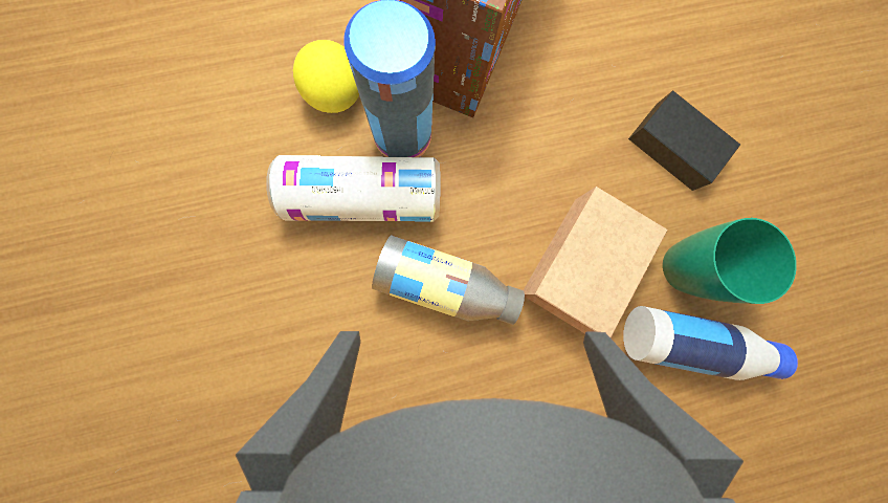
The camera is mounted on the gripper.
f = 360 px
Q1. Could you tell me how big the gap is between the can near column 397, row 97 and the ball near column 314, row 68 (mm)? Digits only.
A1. 19

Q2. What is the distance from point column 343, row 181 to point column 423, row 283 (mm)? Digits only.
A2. 99

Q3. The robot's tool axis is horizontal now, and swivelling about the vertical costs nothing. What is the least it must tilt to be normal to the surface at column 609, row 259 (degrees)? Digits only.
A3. 90

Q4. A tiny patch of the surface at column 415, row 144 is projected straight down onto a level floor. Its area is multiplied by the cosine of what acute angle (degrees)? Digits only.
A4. 90

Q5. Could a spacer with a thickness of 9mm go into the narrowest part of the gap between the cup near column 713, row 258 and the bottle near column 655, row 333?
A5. yep

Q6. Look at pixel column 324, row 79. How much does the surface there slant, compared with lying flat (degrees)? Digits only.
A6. 35

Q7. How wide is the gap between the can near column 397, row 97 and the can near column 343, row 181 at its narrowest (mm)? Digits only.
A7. 6

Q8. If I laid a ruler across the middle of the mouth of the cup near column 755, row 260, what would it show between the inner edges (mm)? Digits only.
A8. 62

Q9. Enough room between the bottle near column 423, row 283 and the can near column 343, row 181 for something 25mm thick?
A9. nope

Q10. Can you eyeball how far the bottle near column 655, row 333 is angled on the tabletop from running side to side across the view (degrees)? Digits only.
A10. 11

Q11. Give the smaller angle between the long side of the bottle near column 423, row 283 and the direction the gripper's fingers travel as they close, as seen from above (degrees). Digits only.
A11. 18

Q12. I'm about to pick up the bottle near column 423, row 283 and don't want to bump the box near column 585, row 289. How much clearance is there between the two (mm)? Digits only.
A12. 5

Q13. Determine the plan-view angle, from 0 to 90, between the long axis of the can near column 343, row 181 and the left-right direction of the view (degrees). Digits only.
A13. 0

